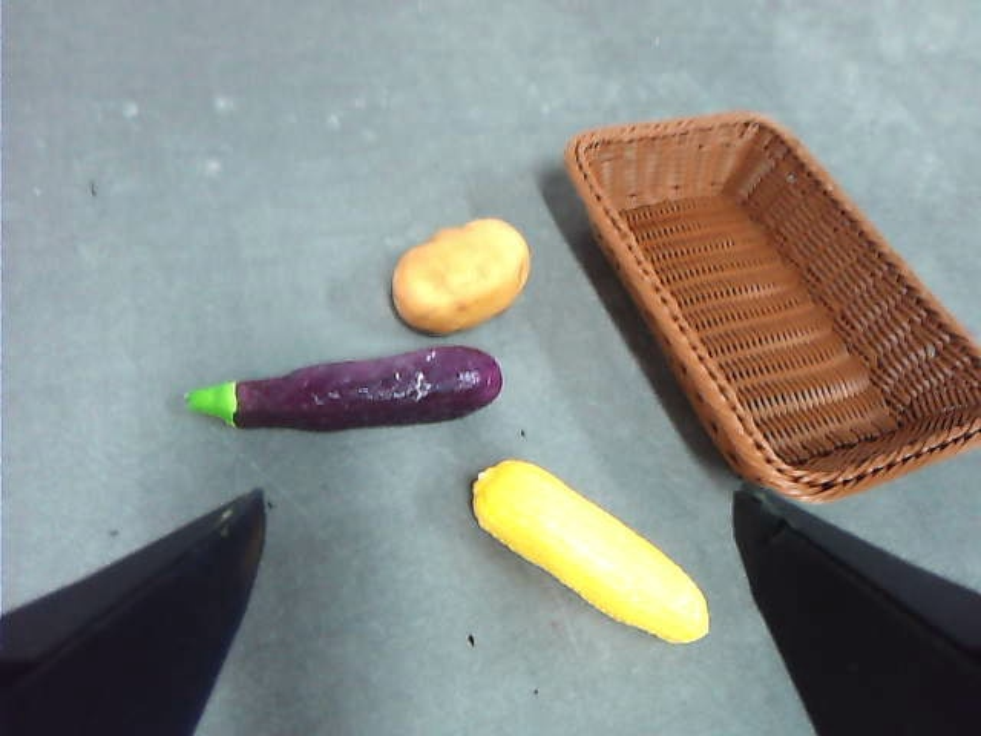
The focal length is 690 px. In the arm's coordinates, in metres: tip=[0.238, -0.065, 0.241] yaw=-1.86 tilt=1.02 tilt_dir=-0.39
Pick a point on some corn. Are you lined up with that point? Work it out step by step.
Corn: at (590, 551)
Where the gripper would land if lowered vertically: below the picture
Gap right in the picture ≈ 0.076 m
Gap up in the picture ≈ 0.078 m
Picture right, in the arm's axes = (cos(yaw), sin(yaw)) = (cos(-1.86), sin(-1.86)) = (-0.285, -0.958)
Picture up, in the arm's axes = (-sin(yaw), cos(yaw)) = (0.958, -0.285)
Move = gap right × picture right + gap up × picture up = 0.076 × (-0.285, -0.958) + 0.078 × (0.958, -0.285) = (0.053, -0.095) m
New position = tip + move = (0.238, -0.065) + (0.053, -0.095) = (0.291, -0.160) m
Length of the move = √(0.053² + (-0.095)²) = 0.109 m
Lined up (within 0.02 m)? 0.109 ≥ 0.02, so no
